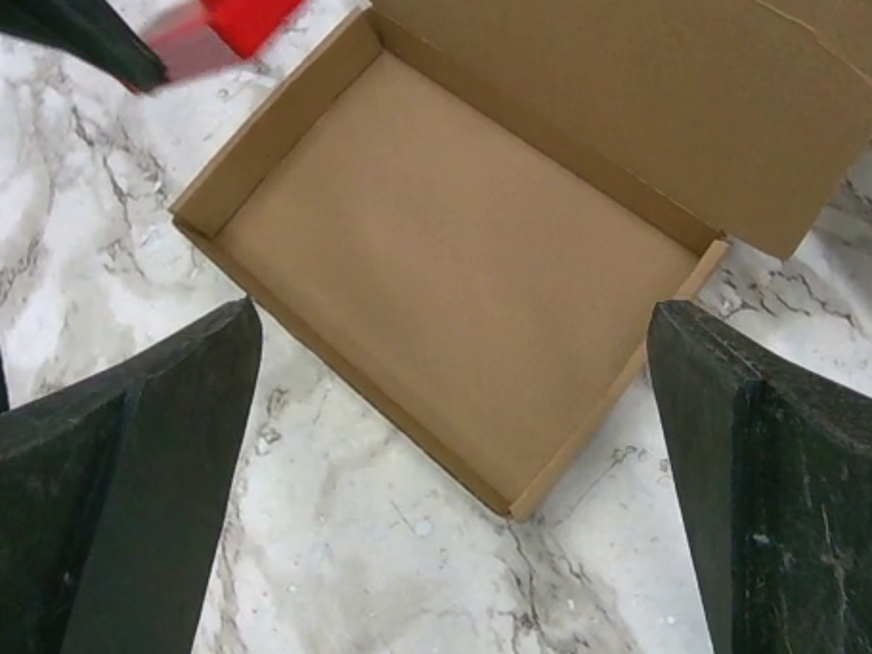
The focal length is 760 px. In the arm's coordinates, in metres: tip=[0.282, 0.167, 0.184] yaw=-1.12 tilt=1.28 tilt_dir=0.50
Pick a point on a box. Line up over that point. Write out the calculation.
Box: pixel (633, 44)
Where the gripper would land: (536, 424)
Gap right in the image ≈ 0.046 m
Gap up in the image ≈ 0.114 m
Image right, in the arm's axes = (cos(yaw), sin(yaw)) = (cos(-1.12), sin(-1.12)) = (0.436, -0.900)
Image up, in the arm's axes = (-sin(yaw), cos(yaw)) = (0.900, 0.436)
Move = gap right × image right + gap up × image up = 0.046 × (0.436, -0.900) + 0.114 × (0.900, 0.436) = (0.123, 0.008) m
New position = tip + move = (0.282, 0.167) + (0.123, 0.008) = (0.405, 0.175) m
Length of the move = √(0.123² + 0.008²) = 0.123 m
Already lined up (within 0.02 m)? 0.123 ≥ 0.02, so no
